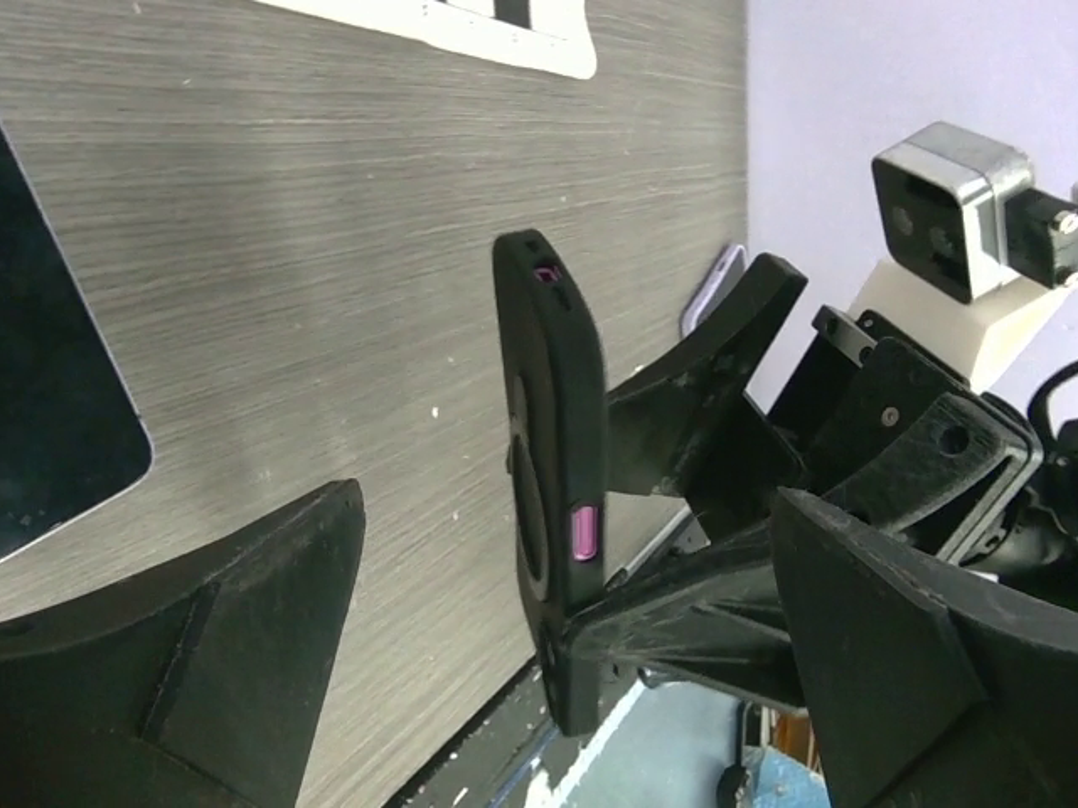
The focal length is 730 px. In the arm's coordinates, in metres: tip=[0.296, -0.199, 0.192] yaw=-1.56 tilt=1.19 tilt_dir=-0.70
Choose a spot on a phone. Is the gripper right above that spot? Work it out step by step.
Phone: pixel (2, 430)
Spot straight below the gripper: (124, 435)
Offset right in the picture ~ -0.034 m
Offset up in the picture ~ 0.004 m
Picture right, in the arm's axes = (cos(yaw), sin(yaw)) = (cos(-1.56), sin(-1.56)) = (0.011, -1.000)
Picture up, in the arm's axes = (-sin(yaw), cos(yaw)) = (1.000, 0.011)
Move = offset right * picture right + offset up * picture up = -0.034 * (0.011, -1.000) + 0.004 * (1.000, 0.011) = (0.004, 0.034) m
Target = tip + move = (0.296, -0.199) + (0.004, 0.034) = (0.300, -0.165) m
Length of the move = sqrt(0.004**2 + 0.034**2) = 0.034 m
Lined up (within 0.02 m)? 0.034 >= 0.02, so no
